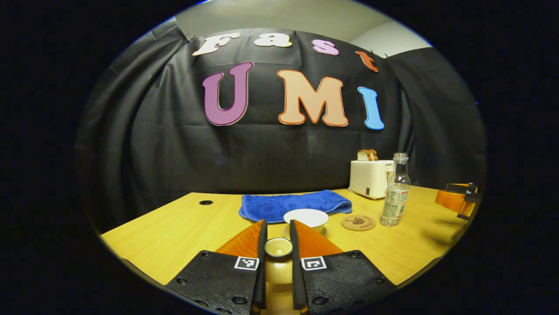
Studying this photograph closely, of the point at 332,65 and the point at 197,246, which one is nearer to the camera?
the point at 197,246

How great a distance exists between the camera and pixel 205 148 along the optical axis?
1.805 feet

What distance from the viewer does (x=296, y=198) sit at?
0.431 m

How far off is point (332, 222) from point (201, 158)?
567 millimetres

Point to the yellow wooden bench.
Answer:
[174,232]

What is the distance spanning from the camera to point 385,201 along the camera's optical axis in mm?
243

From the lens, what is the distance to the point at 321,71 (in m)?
0.579

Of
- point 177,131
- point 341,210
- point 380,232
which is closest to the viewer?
point 380,232

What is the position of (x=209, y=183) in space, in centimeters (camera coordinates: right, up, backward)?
(-31.0, -11.9, -56.8)

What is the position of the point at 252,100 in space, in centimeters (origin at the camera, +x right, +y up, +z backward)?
(-11.1, 29.8, -55.1)

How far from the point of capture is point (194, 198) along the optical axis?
481 millimetres

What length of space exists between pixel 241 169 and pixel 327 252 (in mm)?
533

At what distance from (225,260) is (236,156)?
0.532 meters

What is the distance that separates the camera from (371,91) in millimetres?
609

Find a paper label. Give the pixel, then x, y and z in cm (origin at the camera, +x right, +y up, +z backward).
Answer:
(395, 190), at (25.3, -7.3, -21.4)

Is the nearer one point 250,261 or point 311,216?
point 250,261

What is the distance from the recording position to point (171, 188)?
52.4 cm

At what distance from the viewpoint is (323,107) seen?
58.3 centimetres

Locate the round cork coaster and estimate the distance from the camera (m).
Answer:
(358, 222), 0.271 m

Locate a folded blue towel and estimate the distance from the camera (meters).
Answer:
[295,204], 0.377 meters

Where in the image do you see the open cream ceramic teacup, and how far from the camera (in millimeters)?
(306, 218), 254 millimeters

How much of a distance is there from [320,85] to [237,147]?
51.8 cm
